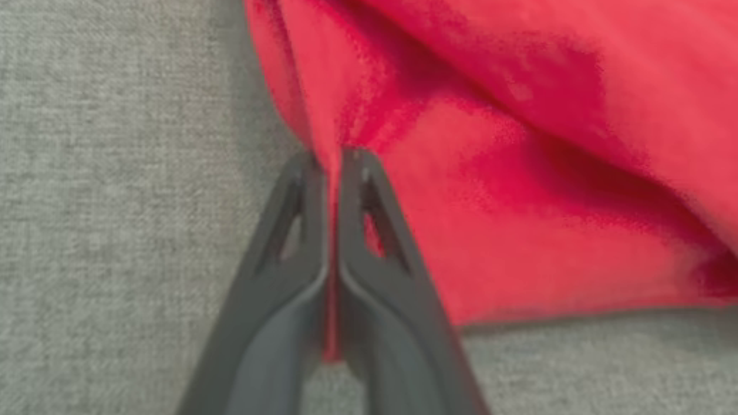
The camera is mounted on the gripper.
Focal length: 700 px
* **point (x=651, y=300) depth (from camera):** 13.3 cm
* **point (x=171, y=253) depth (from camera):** 12.2 cm
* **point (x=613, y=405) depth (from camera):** 13.1 cm
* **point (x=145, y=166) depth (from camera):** 12.7 cm
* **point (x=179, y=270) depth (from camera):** 12.1 cm
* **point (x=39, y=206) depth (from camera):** 12.0 cm
